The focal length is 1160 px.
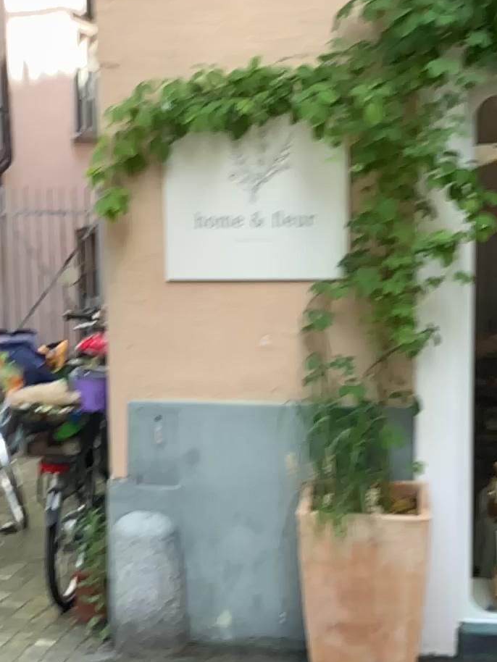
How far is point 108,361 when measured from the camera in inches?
169

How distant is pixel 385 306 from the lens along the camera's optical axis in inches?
158

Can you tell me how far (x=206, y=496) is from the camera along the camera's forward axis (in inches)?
168

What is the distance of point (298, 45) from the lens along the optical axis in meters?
4.01

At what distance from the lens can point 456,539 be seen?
4249mm

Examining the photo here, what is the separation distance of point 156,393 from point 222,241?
0.61 metres

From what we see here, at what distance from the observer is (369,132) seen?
3935 mm

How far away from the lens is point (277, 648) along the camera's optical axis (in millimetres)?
4287

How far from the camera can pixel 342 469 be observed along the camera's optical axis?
3759 millimetres

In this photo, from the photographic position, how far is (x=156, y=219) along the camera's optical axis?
4130mm

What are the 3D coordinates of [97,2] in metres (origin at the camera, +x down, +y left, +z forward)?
(-1.16, 0.53, 4.07)

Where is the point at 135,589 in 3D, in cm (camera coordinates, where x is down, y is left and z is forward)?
(94, 41, 424)

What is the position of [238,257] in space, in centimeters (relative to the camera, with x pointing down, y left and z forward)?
(-26, 4, 412)
